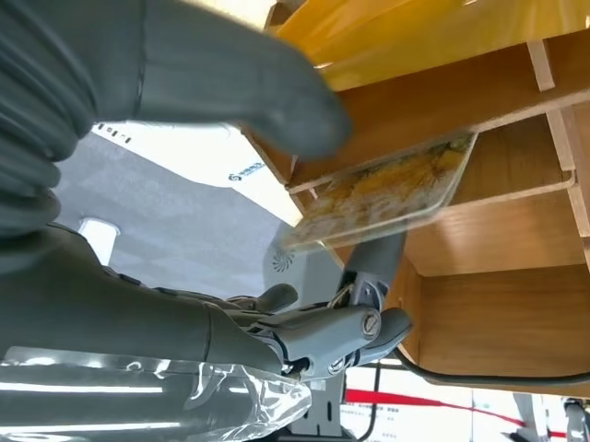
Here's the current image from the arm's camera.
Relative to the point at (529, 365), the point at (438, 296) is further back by 1.9 inches.
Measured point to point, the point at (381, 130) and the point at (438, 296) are 5.0 inches apart.
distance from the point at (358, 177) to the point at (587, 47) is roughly 2.9 inches
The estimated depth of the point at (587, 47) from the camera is 3.8 inches.
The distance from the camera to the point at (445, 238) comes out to 8.2 inches.
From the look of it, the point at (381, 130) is 5.5 inches from the camera.
